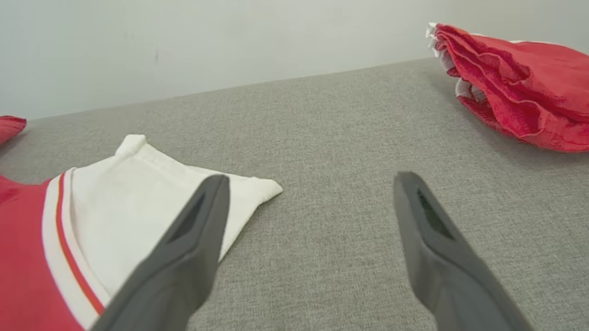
Which lies at a shorter distance from the camera: the spot at (407, 107) or the spot at (300, 205)?
Answer:
The spot at (300, 205), I think.
Is the spot at (284, 306) nearer than 5.1 inches to the camera or not? Return a boolean.
Answer:
False
From where the camera is, is the spot at (16, 150) the more distant one compared to the spot at (325, 128)? Return a boolean.
Answer:
True
how far away is the spot at (257, 247) from the camera in this shot
Answer:
Roughly 9.1 inches.
Kindly provide the distance between the spot at (559, 233) and the spot at (300, 205).
Answer:
I get 5.6 inches.
From where this photo was taken, how far away is the spot at (559, 233)?
Answer:
It's roughly 8.3 inches from the lens.
dist the spot at (284, 306) to the spot at (325, 128)?
Answer:
My estimate is 6.3 inches.
dist the spot at (257, 247) to the spot at (407, 107)?
Answer:
I'd say 7.2 inches.
